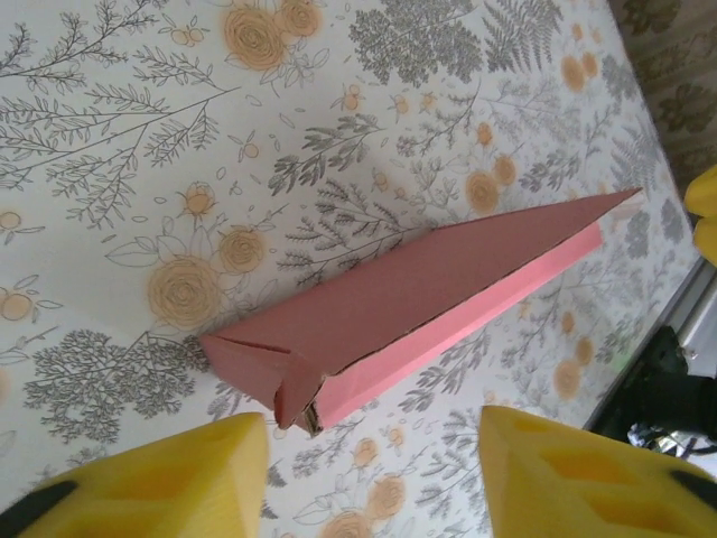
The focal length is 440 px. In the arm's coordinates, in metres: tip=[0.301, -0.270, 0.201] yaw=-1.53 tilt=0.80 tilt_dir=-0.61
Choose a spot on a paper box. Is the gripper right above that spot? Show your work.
Paper box: pixel (322, 352)
Going straight down, the gripper lands at: (200, 374)
Gap right in the picture ~ 0.015 m
Gap up in the picture ~ 0.014 m
Picture right, in the arm's axes = (cos(yaw), sin(yaw)) = (cos(-1.53), sin(-1.53)) = (0.041, -0.999)
Picture up, in the arm's axes = (-sin(yaw), cos(yaw)) = (0.999, 0.041)
Move = gap right * picture right + gap up * picture up = 0.015 * (0.041, -0.999) + 0.014 * (0.999, 0.041) = (0.015, -0.014) m
New position = tip + move = (0.301, -0.270) + (0.015, -0.014) = (0.316, -0.284) m
Distance to move = sqrt(0.015**2 + (-0.014)**2) = 0.021 m
Lined up (within 0.02 m)? 0.021 >= 0.02, so no
